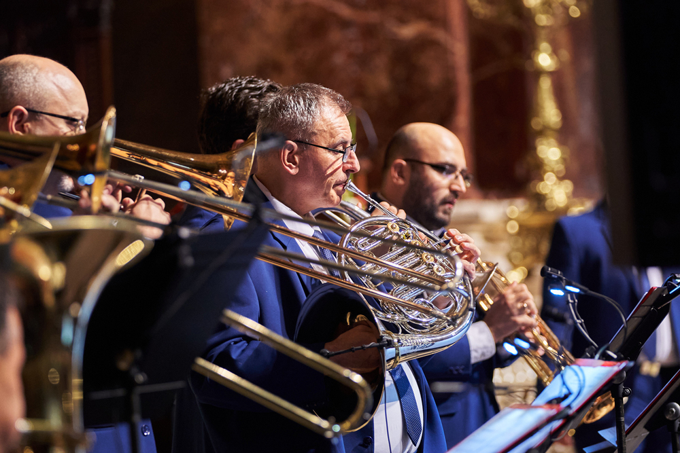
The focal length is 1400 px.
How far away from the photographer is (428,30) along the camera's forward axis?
11.5 meters

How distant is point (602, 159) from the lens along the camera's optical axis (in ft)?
12.2

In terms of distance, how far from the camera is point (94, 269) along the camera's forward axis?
250cm

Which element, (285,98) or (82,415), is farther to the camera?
(285,98)

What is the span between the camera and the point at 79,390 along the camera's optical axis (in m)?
2.55

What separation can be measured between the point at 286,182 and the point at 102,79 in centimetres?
561

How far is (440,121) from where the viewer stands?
11.5 meters

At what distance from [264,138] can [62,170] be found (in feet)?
1.91

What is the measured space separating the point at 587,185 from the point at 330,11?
3.43 m

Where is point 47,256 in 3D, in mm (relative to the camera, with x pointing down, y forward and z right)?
(52, 2428, -509)

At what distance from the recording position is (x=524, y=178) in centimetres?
1295

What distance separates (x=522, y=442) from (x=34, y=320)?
4.54 ft

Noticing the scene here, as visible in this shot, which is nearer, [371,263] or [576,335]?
[371,263]

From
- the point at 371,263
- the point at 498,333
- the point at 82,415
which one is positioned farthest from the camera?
the point at 498,333

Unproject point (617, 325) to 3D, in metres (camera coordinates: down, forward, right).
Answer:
(0.50, 7.10, 1.41)

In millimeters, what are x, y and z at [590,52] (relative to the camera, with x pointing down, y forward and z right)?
(-1655, 13289, 2383)

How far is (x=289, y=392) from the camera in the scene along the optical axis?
4.14 m

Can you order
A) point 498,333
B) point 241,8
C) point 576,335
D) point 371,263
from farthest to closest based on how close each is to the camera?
point 241,8 → point 576,335 → point 498,333 → point 371,263

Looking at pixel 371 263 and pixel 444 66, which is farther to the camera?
pixel 444 66

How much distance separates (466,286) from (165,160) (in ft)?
4.75

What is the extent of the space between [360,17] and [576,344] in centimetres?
448

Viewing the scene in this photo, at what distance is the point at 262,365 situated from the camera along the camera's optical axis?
4.16 m

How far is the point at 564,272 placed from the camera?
24.0 ft
